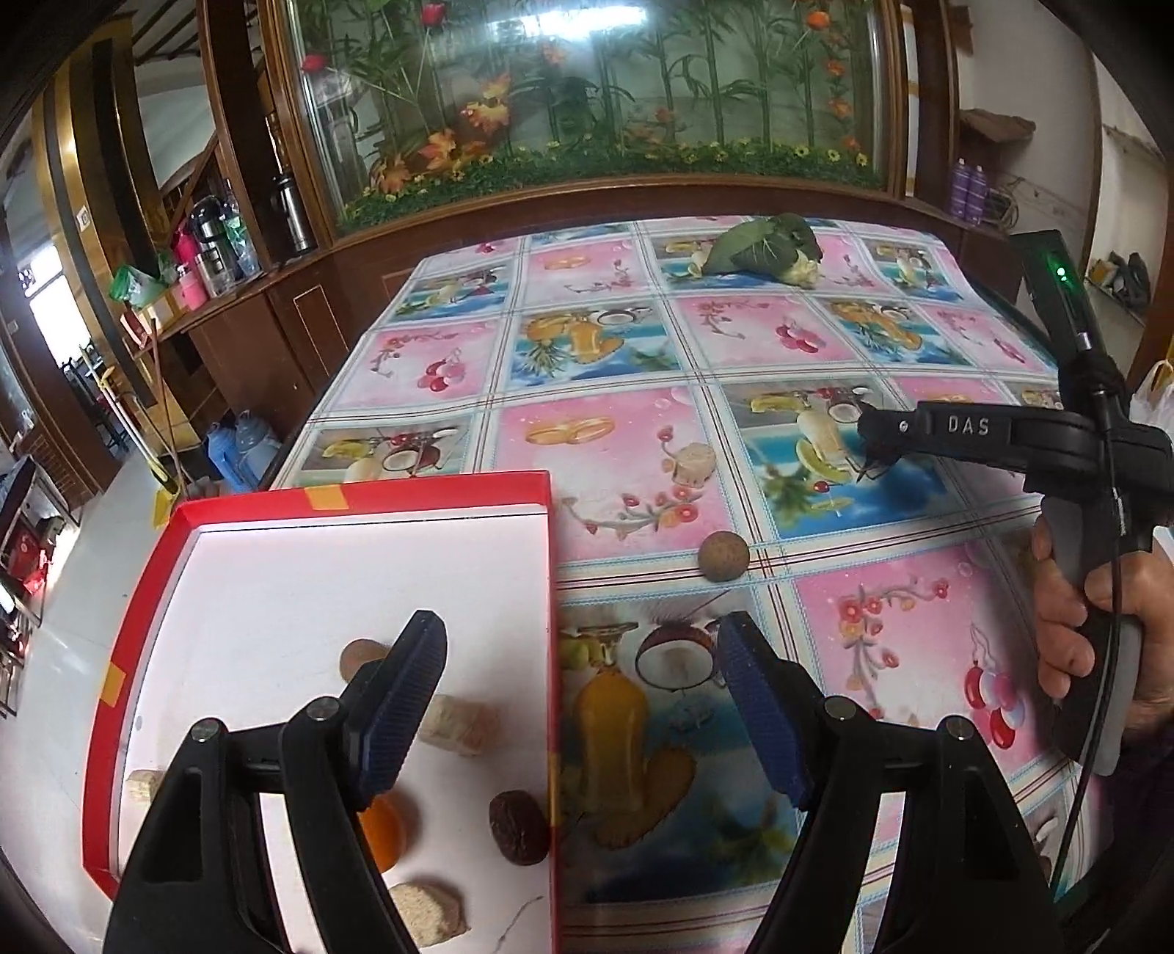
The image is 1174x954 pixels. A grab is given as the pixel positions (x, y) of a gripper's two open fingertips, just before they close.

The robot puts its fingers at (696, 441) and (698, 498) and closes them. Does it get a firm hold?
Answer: Yes

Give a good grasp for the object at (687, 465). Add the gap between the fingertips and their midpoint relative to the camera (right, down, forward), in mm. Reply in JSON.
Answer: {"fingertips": [[670, 501], [712, 438]], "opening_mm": 54, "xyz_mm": [60, -16, 238]}

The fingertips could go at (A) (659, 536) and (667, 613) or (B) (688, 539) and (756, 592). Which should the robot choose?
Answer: B

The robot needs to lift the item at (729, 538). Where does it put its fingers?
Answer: [[713, 530], [732, 604]]

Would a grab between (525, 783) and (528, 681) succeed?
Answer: No

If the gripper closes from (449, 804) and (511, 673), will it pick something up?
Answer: Yes

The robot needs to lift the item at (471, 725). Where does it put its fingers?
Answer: [[425, 776], [500, 686]]

